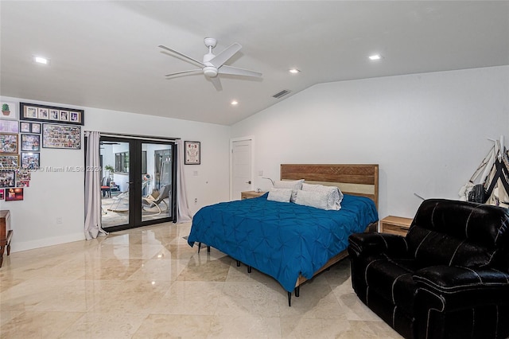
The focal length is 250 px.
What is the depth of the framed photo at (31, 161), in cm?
400.4
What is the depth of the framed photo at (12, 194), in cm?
386.5
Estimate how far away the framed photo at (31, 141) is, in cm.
400.0
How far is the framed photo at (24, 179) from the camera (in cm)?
393.9
